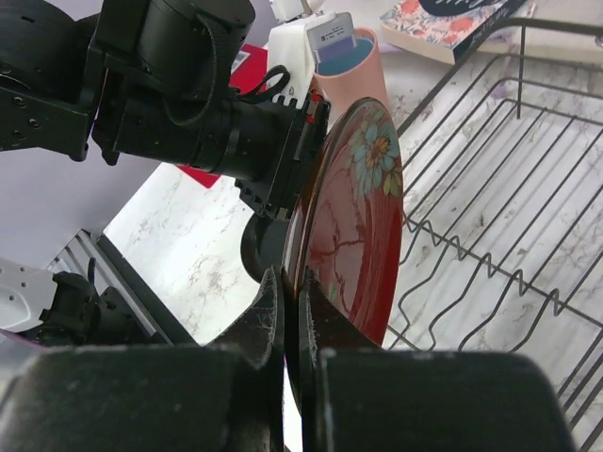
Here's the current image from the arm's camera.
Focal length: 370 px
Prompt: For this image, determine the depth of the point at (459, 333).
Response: I'd estimate 35.8 cm.

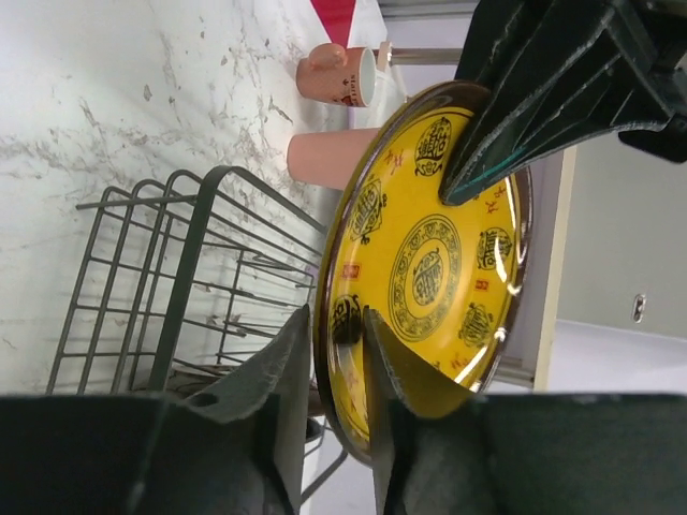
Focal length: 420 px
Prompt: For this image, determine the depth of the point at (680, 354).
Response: I'd estimate 65.4 cm.

